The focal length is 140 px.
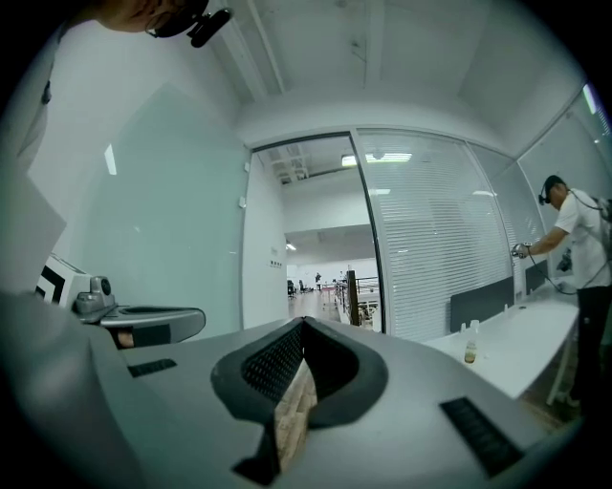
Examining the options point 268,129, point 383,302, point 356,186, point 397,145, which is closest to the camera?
point 383,302

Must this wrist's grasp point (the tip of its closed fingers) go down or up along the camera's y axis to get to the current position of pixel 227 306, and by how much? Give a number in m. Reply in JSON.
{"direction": "down", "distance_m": 0.365}

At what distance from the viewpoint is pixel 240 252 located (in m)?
0.943

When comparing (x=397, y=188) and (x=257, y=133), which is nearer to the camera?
(x=397, y=188)

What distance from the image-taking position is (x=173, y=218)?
64.3 centimetres

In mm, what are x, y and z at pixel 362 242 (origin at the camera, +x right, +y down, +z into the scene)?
(1385, -54, 3391)

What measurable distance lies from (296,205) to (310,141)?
6.066 feet

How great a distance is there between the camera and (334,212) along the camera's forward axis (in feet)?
9.003

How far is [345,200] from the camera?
8.969 feet

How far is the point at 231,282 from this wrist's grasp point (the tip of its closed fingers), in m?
0.949

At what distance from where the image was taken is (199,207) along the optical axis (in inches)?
31.35

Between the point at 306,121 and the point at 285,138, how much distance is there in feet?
0.915

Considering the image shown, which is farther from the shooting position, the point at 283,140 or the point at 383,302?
the point at 283,140

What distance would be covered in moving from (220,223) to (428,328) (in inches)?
61.63

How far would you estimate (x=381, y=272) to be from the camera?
78.5cm

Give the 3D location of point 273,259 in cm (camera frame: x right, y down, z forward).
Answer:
(-53.6, 24.3, 229.0)

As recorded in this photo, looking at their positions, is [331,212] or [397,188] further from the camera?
[331,212]

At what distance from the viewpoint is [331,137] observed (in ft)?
3.441

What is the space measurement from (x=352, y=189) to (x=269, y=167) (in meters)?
1.673

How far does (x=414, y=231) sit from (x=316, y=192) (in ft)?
7.762

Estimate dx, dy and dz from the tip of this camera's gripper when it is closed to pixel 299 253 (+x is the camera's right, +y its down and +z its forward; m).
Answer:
(-0.153, 0.180, 3.495)

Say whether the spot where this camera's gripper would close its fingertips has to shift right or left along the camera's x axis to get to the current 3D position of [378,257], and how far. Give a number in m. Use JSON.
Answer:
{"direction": "right", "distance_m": 0.438}

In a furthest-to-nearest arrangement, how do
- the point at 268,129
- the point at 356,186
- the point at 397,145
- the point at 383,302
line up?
the point at 356,186
the point at 268,129
the point at 397,145
the point at 383,302

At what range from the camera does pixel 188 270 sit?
0.717 metres

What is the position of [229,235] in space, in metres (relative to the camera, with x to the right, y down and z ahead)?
(-0.546, -0.064, 0.964)

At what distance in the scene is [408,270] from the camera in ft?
2.468

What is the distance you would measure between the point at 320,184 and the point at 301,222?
2.967ft
